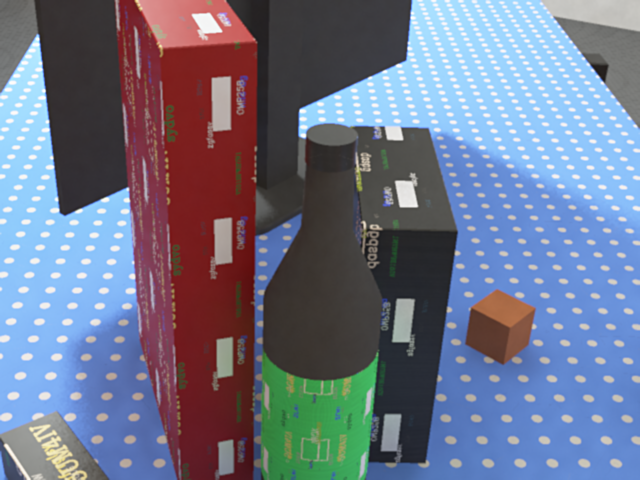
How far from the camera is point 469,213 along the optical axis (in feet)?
3.540

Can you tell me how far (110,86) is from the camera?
0.877 m

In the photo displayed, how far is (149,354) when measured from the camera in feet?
2.583

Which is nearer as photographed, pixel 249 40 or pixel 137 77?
pixel 249 40

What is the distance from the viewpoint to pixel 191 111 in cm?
54.2

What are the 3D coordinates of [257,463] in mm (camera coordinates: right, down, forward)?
(-48, 173, 732)

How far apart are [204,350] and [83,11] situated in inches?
13.96

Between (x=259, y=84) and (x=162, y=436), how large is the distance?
1.407 ft

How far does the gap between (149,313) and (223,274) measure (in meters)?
0.159

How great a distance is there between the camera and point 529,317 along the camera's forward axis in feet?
2.787

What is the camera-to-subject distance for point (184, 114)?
1.778 ft

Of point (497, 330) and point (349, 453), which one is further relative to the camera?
point (497, 330)

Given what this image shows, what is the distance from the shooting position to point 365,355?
1.947 feet

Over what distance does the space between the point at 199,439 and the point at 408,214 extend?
21.9 centimetres

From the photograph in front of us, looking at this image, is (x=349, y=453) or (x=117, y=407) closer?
(x=349, y=453)

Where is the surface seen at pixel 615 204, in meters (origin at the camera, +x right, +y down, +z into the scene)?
(0.348, -0.042, 1.112)

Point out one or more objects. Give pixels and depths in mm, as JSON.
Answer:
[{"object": "box", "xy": [406, 278], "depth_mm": 646}]

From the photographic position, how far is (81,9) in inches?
32.25
